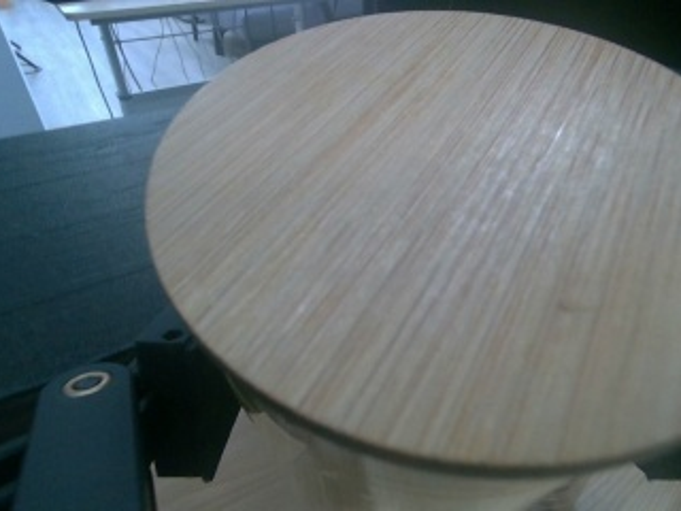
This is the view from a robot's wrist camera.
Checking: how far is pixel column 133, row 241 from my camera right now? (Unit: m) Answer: 0.157 meters.
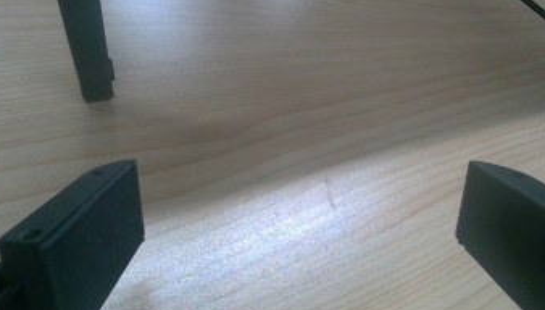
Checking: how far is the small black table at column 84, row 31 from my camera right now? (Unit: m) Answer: 0.118 meters.
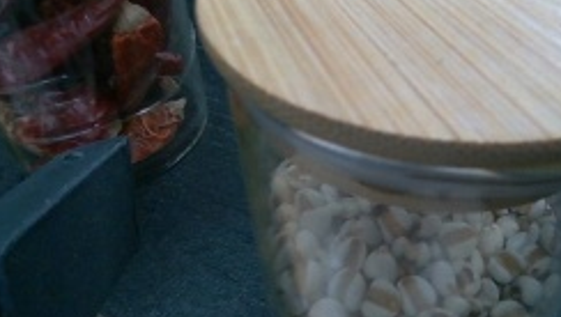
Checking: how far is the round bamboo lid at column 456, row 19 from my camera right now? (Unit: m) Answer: 0.056 meters.
